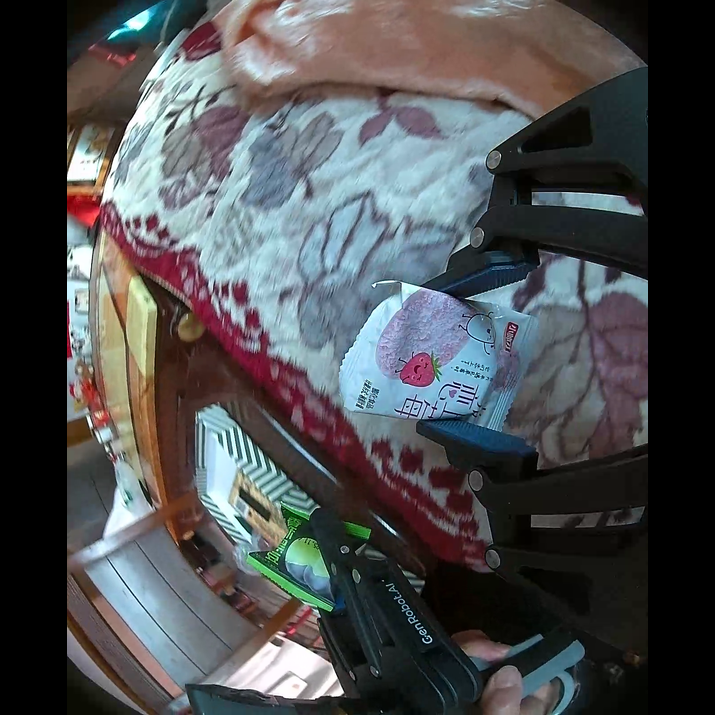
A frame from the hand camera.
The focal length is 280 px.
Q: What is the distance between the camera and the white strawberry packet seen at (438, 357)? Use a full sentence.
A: The distance from the camera to the white strawberry packet seen at (438, 357) comes out to 10.1 cm.
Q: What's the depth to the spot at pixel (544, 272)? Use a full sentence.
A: The picture puts the spot at pixel (544, 272) at a depth of 14.0 cm.
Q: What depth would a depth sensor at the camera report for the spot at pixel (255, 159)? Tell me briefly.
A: The spot at pixel (255, 159) sits 23.0 cm from the camera.
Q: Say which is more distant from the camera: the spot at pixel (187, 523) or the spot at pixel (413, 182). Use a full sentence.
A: Checking the spot at pixel (187, 523) against the spot at pixel (413, 182), the farther from the camera turns out to be the spot at pixel (187, 523).
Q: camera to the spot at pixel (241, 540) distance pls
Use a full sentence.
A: The spot at pixel (241, 540) appears at a camera distance of 35.2 cm.
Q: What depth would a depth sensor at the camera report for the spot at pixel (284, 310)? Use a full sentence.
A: Relative to the camera, the spot at pixel (284, 310) sits at a depth of 24.1 cm.
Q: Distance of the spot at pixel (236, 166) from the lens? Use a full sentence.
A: The camera depth at the spot at pixel (236, 166) is 24.2 cm.
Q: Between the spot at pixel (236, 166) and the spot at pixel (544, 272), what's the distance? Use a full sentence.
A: The distance of the spot at pixel (236, 166) from the spot at pixel (544, 272) is about 33.1 cm.
